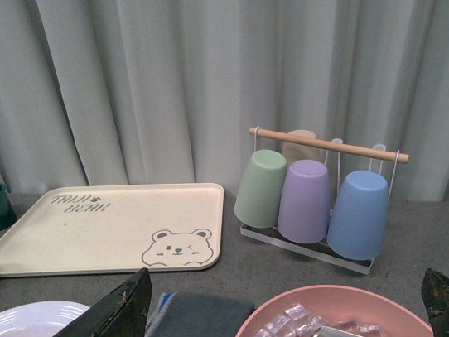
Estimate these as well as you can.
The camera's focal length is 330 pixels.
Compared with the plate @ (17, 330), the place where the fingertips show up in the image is higher.
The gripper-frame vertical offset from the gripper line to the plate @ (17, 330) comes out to 0.259 m down.
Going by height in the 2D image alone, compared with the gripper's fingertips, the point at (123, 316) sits lower.
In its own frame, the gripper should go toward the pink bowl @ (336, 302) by 0.076 m to the right and 0.184 m down.
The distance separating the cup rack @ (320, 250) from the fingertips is 0.424 m.
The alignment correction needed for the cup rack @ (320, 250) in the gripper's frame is 0.095 m to the right and 0.250 m down.
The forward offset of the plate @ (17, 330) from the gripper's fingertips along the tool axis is 0.185 m.
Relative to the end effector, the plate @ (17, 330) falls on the left.
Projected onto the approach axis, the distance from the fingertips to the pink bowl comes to 0.161 m.
